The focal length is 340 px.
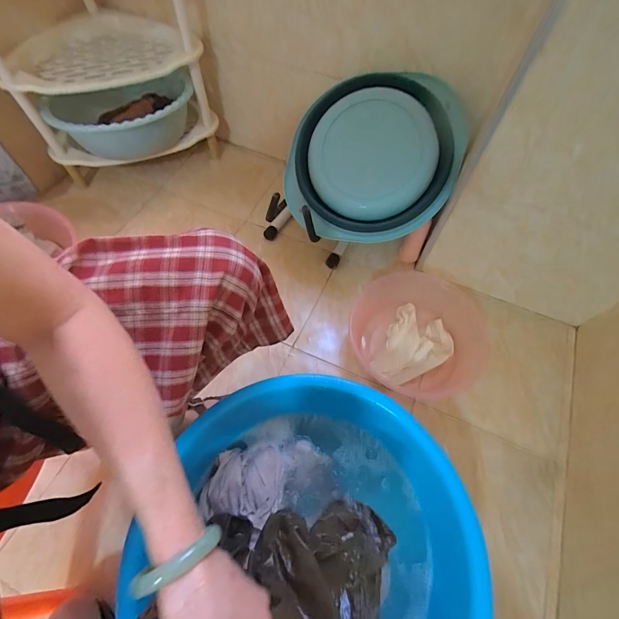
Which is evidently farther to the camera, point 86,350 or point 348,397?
point 348,397

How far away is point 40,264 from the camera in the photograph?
0.807 feet

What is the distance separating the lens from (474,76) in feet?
2.688

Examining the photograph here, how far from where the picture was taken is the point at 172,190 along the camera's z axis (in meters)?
0.985

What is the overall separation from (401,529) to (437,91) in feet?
2.769

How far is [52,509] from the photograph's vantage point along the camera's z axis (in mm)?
393

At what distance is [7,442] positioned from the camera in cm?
37.9

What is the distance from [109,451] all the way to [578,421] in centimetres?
81.7

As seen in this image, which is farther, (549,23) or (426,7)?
(426,7)

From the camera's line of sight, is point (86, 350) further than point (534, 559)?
No

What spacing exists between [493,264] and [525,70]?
394mm

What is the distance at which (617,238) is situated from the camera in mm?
613

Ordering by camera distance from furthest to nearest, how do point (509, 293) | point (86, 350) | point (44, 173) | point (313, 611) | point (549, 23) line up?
point (44, 173) → point (509, 293) → point (549, 23) → point (313, 611) → point (86, 350)

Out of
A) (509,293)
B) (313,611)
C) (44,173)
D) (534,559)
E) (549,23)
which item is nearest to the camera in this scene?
(313,611)

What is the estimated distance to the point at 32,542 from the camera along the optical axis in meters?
0.595

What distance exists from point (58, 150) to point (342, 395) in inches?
38.24

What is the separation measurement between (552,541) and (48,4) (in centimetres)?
164.3

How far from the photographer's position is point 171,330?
377 millimetres

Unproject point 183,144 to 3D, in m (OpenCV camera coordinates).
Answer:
(-0.370, -0.485, 0.989)

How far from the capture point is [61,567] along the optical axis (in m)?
0.668

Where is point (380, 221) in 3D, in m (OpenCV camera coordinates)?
(0.156, -0.192, 0.736)

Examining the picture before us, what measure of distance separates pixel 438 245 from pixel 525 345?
31.6 centimetres

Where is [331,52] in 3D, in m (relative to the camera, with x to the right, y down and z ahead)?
(0.051, -0.580, 0.756)
